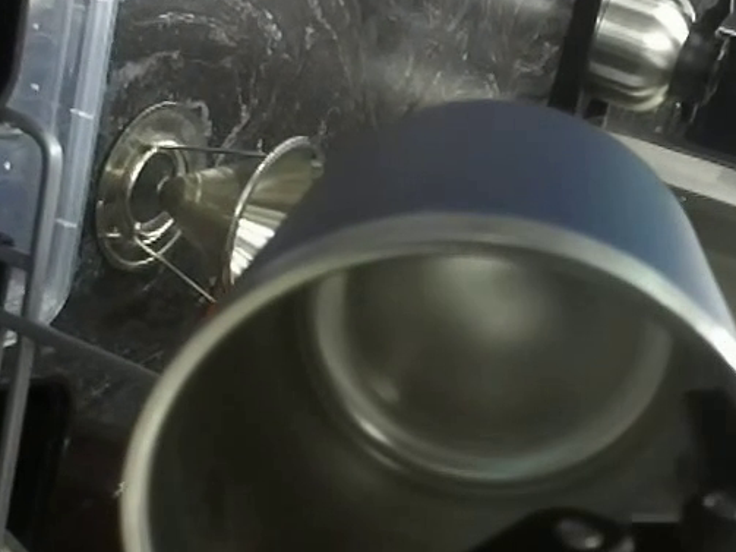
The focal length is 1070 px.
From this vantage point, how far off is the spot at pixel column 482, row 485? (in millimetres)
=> 215 mm
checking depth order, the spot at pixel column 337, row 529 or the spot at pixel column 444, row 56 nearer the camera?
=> The spot at pixel column 337, row 529
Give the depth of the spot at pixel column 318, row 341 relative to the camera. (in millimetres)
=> 213 mm
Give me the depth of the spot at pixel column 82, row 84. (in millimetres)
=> 543 mm
